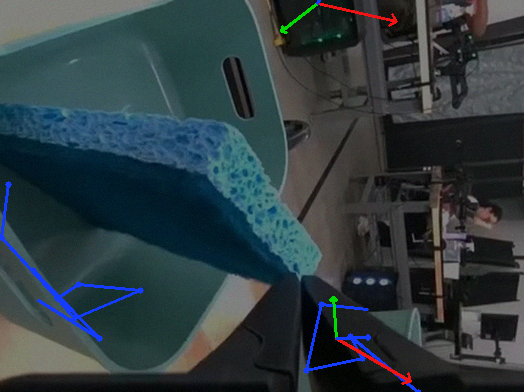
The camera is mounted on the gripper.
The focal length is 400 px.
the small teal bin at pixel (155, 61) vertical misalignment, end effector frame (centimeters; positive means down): -6.4
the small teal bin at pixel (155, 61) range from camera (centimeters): 19.5
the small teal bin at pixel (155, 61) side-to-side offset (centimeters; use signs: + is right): -6.6
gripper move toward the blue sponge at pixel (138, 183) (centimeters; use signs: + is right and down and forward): [-4.3, -3.1, +0.2]
